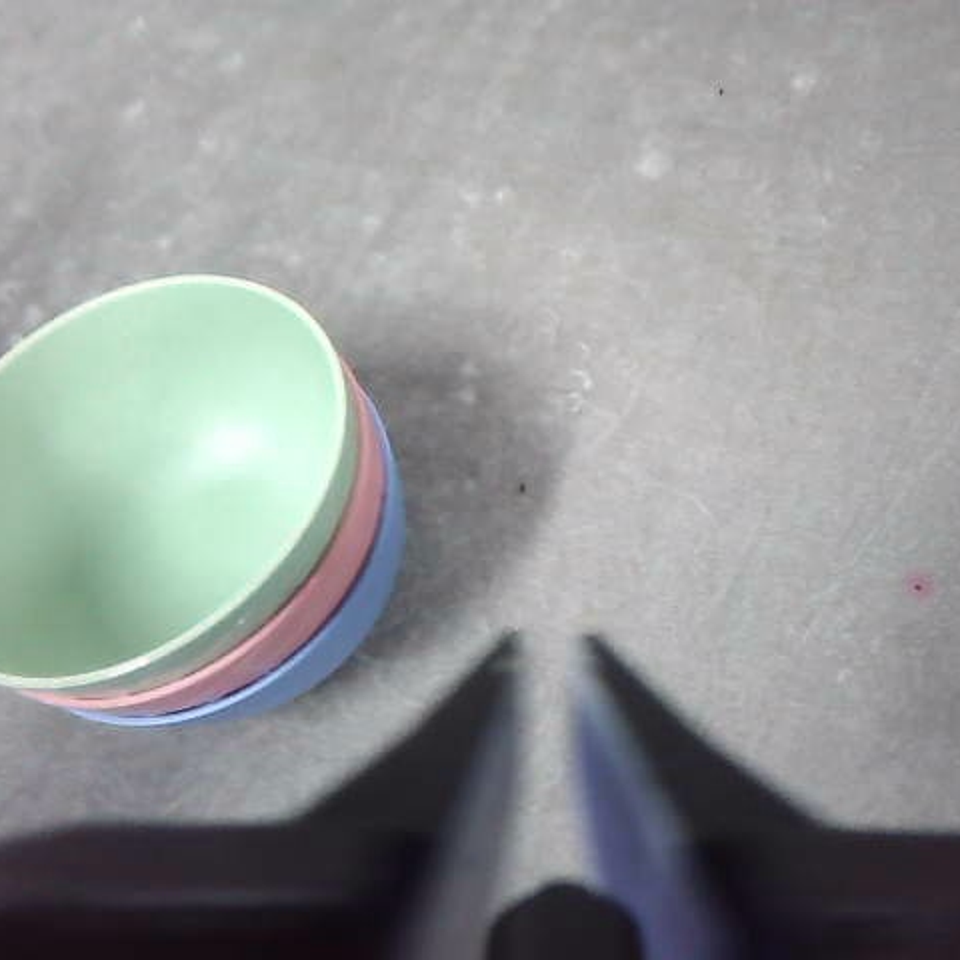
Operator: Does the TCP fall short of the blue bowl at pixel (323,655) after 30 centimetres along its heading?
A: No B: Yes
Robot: A: No
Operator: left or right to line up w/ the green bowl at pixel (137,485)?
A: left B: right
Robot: A: left
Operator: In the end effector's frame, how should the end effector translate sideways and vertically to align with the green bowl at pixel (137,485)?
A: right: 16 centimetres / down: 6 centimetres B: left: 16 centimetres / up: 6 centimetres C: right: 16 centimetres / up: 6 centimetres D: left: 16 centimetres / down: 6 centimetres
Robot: D: left: 16 centimetres / down: 6 centimetres
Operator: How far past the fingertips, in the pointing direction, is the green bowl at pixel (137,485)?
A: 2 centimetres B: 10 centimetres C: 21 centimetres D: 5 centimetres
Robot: C: 21 centimetres
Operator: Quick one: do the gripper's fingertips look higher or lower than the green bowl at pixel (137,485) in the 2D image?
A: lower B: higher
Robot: A: lower
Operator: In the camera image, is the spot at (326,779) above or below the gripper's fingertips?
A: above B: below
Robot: B: below
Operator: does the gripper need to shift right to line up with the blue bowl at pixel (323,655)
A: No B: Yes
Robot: A: No
